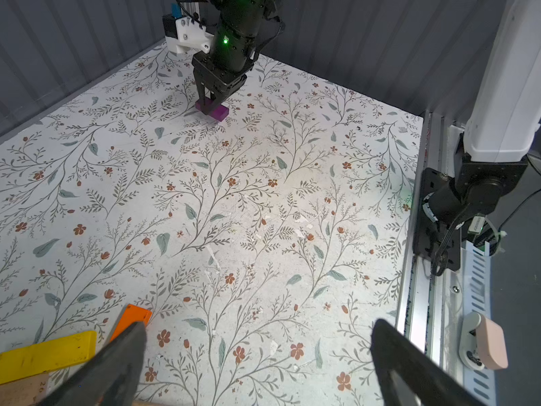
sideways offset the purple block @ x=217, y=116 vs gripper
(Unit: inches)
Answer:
3.0 in left
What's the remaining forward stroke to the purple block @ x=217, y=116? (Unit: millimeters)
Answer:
Roughly 412 mm
